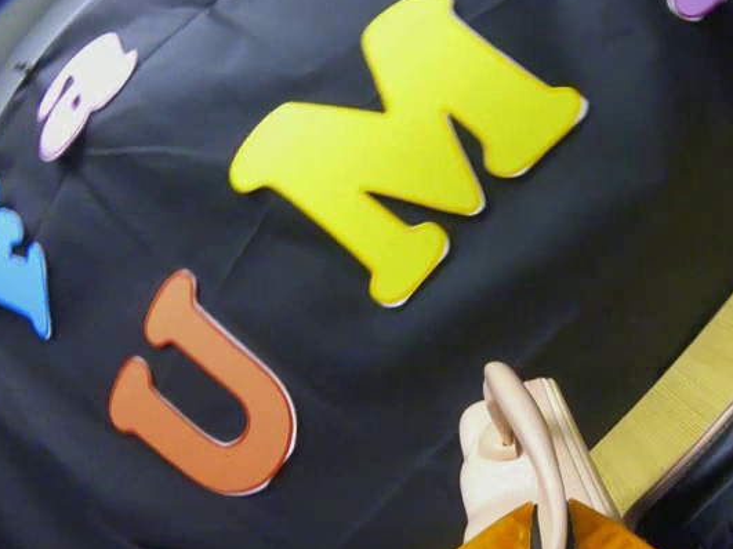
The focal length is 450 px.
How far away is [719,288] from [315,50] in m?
0.61

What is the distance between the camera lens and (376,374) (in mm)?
495

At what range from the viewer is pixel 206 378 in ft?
1.77

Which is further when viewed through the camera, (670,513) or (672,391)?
(672,391)

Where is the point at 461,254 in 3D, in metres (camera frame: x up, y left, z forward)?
(0.024, -0.101, 0.462)

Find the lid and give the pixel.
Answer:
[503, 477]

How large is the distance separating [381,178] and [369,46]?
0.19 meters

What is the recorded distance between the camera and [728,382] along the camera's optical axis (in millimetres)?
349

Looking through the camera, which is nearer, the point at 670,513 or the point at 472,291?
the point at 670,513

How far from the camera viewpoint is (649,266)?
423mm

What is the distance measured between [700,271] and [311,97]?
1.730 feet

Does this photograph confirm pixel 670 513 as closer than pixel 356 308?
Yes

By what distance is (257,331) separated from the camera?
1.703 ft

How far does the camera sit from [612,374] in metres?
0.45

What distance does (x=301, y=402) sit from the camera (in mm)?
516

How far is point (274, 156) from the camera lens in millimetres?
492

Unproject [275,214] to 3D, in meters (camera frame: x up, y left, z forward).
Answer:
(0.077, 0.109, 0.499)

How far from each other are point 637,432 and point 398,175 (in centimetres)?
45.4
